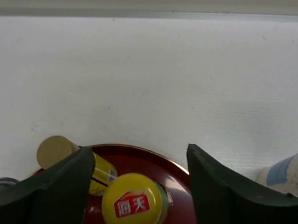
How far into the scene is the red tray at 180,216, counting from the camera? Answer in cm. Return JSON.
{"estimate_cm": 29.9}

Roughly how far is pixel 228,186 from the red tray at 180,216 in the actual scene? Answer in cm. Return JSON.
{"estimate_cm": 24.1}

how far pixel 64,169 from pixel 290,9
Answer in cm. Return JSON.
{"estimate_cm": 45.9}

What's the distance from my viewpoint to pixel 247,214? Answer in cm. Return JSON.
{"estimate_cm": 6.0}

